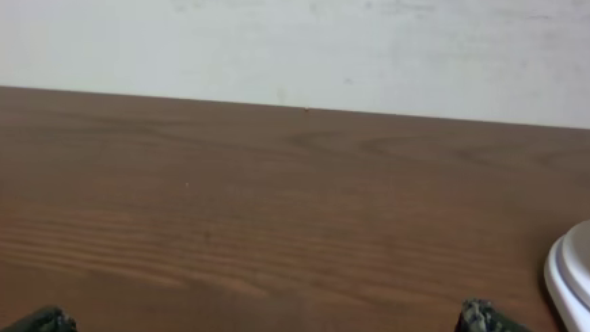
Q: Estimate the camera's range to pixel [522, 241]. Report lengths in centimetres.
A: It's 39.1 cm away.
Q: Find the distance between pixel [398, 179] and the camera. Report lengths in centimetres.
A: Roughly 46.9 cm from the viewpoint.
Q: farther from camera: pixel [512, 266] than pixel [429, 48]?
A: no
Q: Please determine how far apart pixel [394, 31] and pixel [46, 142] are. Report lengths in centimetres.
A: ~43.7 cm
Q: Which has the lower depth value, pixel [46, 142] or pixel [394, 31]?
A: Pixel [46, 142] is nearer the lens.
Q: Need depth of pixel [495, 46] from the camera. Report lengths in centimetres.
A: Close to 56.7 cm.
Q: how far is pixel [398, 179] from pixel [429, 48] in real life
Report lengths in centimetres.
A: About 20.2 cm, straight-line.
